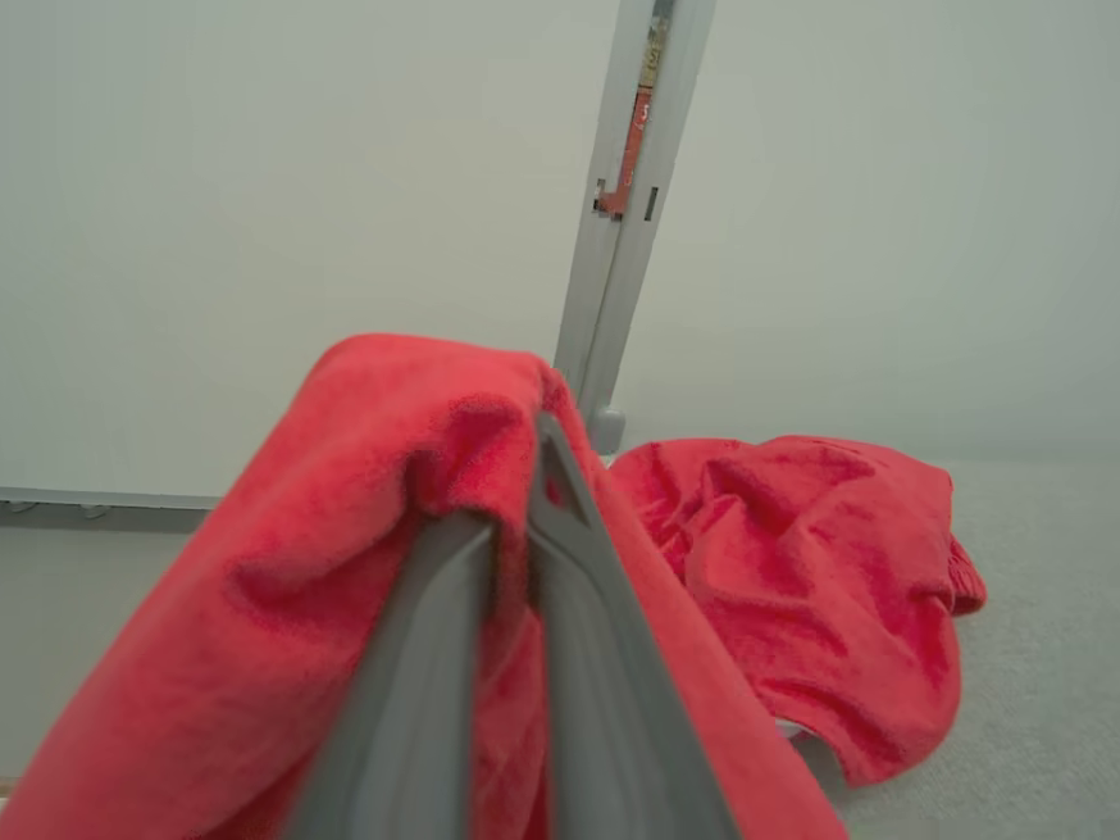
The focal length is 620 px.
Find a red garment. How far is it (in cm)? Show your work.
Location: (798, 523)
Edge pixels: (759, 445), (947, 729)
Size in pixels = √((947 − 759)² + (729 − 445)²) = 341 px
Physical size ≈ 15.2 cm
Distance from the camera = focal length × physical size ÷ size in pixels = 620 × 15.2 ÷ 341 = 27.6 cm
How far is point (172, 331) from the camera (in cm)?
67.1
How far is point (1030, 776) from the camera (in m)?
0.260
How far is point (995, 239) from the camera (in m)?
0.699
